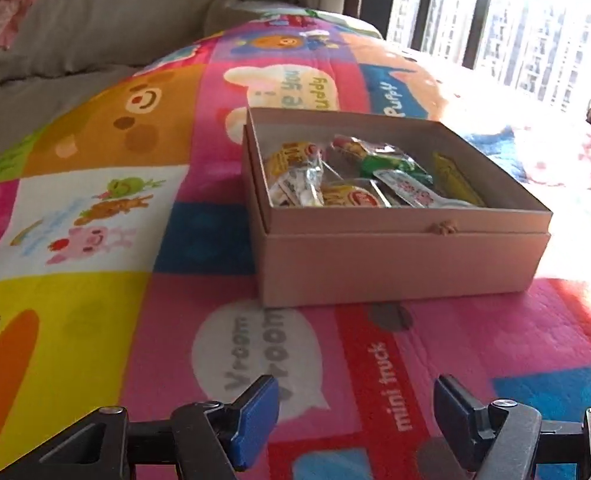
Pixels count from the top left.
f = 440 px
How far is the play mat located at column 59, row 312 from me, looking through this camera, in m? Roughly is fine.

0.24

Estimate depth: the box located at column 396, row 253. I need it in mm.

256

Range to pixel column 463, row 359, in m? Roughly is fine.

0.24

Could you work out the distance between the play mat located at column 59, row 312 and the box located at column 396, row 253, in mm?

208

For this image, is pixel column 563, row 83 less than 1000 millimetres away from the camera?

no

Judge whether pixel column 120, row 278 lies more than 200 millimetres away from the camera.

yes

